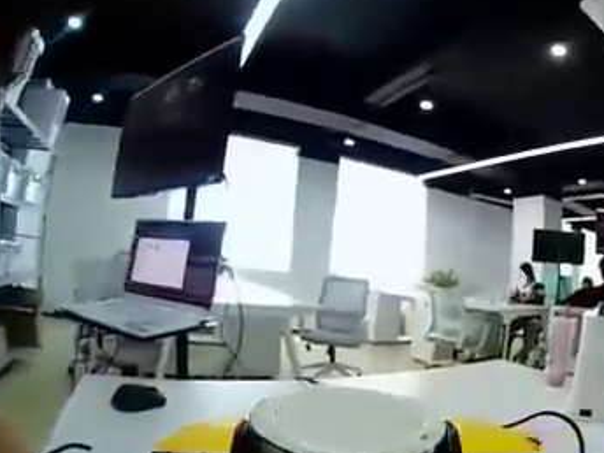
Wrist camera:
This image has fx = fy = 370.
The distance between the lens and point (248, 134) is 4.8 m.
The distance between the lens and point (237, 411) is 0.6 m.
Point (587, 188) appears at a camera distance of 4.1 m.
The range from the camera to point (32, 343) is 2.3 m.
The camera is separated from point (503, 208) by 5.4 m.
Measured from the camera, point (86, 95) is 3.8 m away.
Measured from the camera, point (520, 239) is 4.7 m away.
As the crow flies, point (520, 239) to point (503, 208) is 0.9 m.
